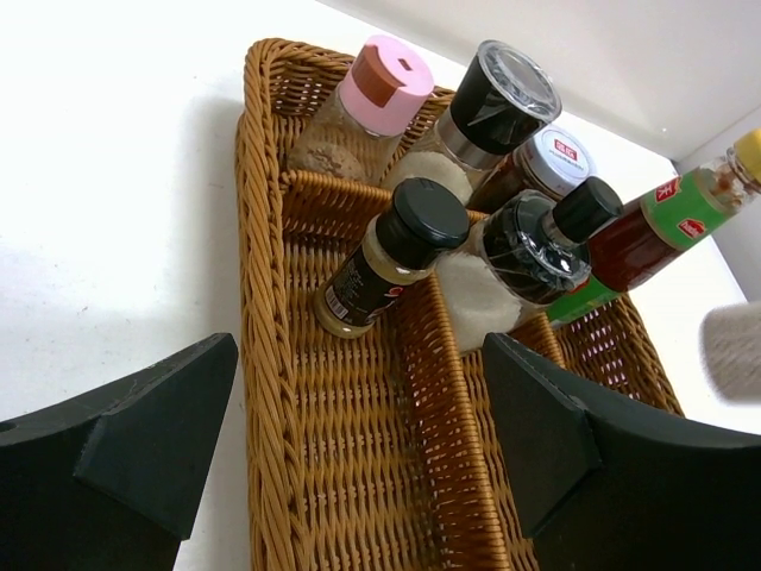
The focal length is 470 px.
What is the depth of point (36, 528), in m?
0.063
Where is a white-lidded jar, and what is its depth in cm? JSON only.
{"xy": [551, 163], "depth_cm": 31.6}
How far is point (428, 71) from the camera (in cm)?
27.1
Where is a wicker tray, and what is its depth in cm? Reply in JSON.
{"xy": [376, 469], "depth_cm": 25.5}
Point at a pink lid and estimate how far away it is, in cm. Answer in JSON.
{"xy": [387, 86], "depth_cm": 24.9}
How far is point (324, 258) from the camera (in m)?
0.311
